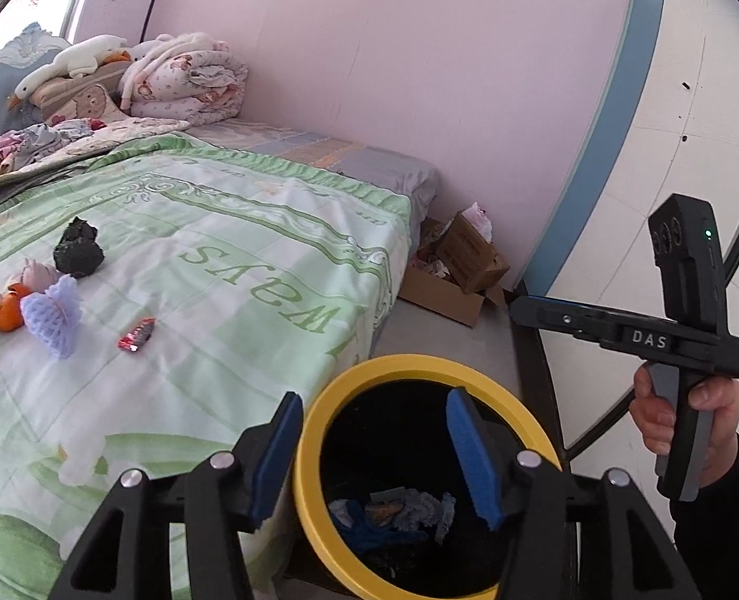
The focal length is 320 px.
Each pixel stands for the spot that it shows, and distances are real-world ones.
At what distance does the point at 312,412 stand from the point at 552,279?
1.33m

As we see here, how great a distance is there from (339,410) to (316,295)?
16.8 cm

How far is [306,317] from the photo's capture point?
1.207ft

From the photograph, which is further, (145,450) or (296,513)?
(296,513)

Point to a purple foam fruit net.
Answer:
(53,314)

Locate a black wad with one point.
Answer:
(79, 248)

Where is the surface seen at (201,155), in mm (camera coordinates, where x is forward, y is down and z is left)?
(806, -439, 502)

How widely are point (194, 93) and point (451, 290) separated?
1557mm

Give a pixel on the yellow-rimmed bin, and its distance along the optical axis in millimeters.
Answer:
(321, 411), 263 millimeters

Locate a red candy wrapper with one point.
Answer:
[137,335]

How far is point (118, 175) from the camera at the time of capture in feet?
1.89

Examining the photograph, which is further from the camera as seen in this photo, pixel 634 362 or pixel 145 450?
pixel 634 362

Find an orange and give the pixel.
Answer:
(6, 316)

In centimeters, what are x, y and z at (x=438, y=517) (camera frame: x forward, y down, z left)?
(38.3, 31.3, -10.0)

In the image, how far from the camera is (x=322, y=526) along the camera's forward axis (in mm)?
182

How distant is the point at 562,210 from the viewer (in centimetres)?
135.5

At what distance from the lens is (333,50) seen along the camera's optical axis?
1309 millimetres

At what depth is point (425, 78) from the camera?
1298mm

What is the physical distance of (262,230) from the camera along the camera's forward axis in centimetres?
48.0

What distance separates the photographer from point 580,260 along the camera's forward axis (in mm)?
1051

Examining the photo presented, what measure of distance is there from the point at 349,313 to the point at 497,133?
4.729ft

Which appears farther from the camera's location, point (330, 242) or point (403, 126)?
point (403, 126)
